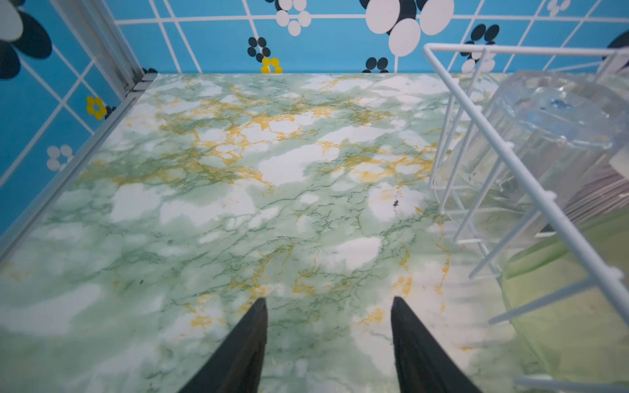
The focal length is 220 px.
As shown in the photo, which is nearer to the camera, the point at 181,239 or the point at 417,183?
the point at 181,239

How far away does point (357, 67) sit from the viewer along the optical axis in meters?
0.415

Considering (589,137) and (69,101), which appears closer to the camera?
(589,137)

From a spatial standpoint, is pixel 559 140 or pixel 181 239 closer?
pixel 559 140

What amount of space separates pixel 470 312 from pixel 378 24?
1.303ft

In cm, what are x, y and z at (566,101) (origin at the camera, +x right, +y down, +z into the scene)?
(13.5, -4.3, 12.5)

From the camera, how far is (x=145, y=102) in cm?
30.8

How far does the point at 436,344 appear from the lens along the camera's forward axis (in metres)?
0.069

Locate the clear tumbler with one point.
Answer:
(551, 112)

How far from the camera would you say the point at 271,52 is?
382 mm

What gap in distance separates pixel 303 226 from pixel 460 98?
14.5 cm

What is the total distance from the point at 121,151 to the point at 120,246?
12.2 cm

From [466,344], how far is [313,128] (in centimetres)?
24.2

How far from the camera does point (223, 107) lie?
0.306m

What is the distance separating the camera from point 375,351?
0.144 meters

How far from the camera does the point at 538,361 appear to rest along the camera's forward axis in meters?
0.143

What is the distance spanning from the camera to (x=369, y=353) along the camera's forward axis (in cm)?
14.3

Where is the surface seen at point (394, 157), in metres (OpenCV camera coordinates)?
(0.076, -0.027, 0.254)
